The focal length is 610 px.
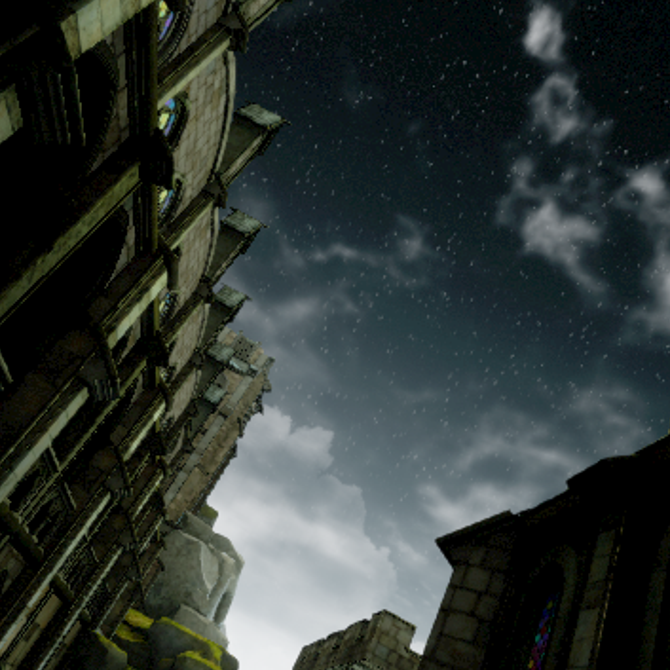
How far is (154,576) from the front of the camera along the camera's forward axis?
36.1 metres

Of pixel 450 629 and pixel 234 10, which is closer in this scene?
pixel 450 629

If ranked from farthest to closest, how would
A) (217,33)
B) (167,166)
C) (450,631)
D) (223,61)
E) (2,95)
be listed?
(223,61), (217,33), (167,166), (450,631), (2,95)

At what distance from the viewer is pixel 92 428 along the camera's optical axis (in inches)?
527

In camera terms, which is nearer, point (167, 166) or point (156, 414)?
point (167, 166)

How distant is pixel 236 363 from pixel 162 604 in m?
19.8

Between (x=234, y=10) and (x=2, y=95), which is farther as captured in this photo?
(x=234, y=10)

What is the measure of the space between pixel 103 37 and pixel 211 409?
37202 mm

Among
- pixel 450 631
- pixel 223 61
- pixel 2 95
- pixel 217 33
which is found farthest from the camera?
pixel 223 61

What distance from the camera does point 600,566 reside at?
5.94 meters

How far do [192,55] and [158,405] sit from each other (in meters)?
9.21

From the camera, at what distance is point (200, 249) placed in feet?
81.3

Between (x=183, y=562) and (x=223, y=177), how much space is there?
27.1 meters

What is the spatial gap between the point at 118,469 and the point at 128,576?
12013 mm

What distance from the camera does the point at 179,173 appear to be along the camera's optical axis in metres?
19.2

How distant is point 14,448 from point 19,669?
12256 millimetres

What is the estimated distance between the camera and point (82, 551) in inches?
693

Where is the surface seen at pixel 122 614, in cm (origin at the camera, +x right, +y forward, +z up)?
(-1096, 2936, -1435)

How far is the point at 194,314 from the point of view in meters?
28.4

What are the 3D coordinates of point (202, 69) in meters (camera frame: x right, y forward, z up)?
(-3.52, 16.41, 6.81)

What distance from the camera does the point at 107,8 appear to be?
23.0 feet

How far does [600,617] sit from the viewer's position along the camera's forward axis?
5.40 m

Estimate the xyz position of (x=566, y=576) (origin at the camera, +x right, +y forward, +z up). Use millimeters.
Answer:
(2607, 6779, -2763)
